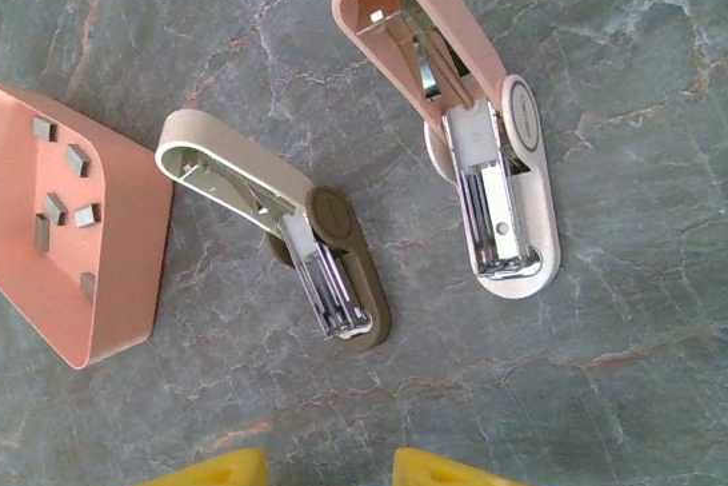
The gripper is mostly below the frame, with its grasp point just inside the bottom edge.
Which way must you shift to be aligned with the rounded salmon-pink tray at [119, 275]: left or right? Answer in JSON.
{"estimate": "left"}

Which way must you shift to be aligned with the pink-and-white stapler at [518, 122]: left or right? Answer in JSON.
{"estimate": "right"}

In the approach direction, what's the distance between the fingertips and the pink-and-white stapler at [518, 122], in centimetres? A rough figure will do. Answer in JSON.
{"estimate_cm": 8}

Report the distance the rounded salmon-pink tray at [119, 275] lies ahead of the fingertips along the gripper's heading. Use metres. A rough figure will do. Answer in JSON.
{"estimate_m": 0.18}

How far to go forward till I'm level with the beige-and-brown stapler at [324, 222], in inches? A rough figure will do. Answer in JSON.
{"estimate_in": 5}

